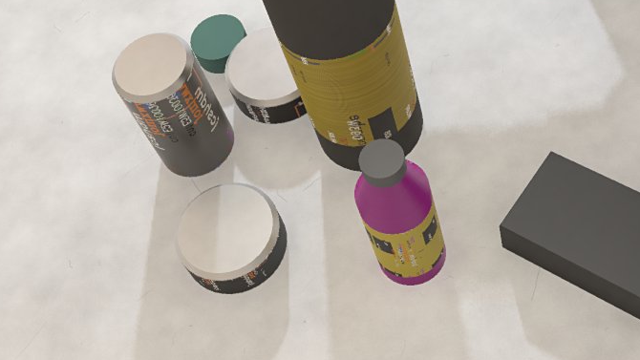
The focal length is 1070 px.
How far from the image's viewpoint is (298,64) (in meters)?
0.75

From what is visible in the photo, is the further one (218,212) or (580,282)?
(218,212)

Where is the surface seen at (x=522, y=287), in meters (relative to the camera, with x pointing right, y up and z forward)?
(0.148, -0.079, 0.788)

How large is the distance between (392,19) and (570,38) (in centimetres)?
21.4

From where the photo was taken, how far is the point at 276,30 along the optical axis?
0.74m

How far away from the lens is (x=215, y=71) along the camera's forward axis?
0.94 meters

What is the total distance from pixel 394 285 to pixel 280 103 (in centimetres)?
18.1

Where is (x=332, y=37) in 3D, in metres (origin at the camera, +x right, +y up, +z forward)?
(0.009, 0.095, 0.713)

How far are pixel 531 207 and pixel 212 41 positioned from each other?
1.078 ft

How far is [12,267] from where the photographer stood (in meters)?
0.89

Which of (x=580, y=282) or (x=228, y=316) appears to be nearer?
(x=580, y=282)

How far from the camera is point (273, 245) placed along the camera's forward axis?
814 mm

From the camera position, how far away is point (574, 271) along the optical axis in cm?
76.0

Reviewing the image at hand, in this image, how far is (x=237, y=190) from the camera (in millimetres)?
841

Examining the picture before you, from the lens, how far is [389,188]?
70.5 centimetres

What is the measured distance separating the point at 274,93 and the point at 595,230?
0.28 m
